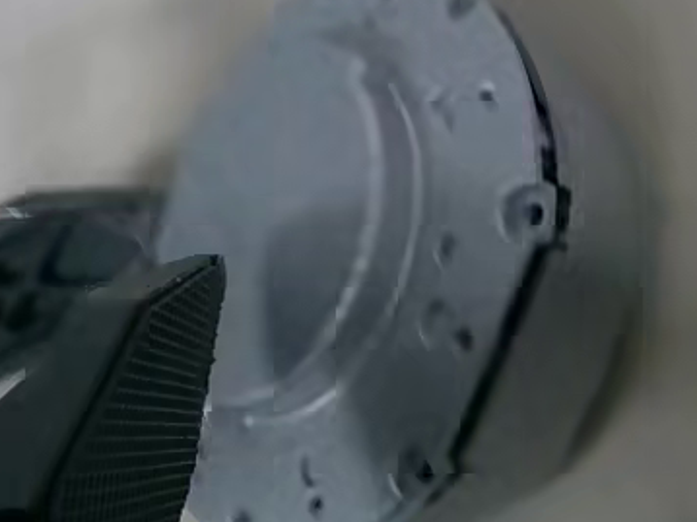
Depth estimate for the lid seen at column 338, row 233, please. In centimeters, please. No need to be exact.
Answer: 11 centimeters
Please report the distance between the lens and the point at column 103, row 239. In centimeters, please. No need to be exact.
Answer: 14 centimeters
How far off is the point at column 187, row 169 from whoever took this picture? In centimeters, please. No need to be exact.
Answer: 14 centimeters
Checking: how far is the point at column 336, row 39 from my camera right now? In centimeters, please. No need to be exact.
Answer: 12 centimeters
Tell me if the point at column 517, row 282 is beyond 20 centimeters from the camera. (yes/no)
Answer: No
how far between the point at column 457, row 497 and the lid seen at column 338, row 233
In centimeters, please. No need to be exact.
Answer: 4 centimeters
